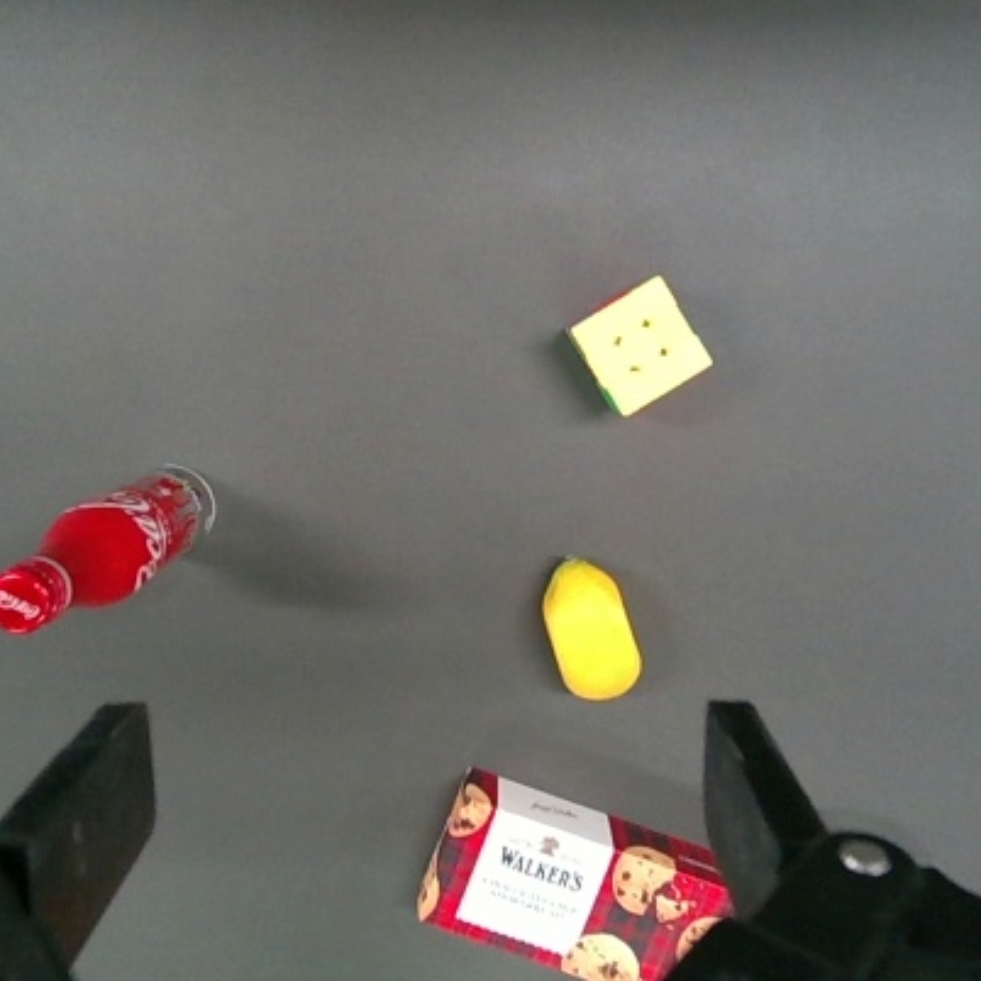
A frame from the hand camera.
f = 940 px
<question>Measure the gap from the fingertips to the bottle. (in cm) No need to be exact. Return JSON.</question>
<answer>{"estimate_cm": 33}</answer>
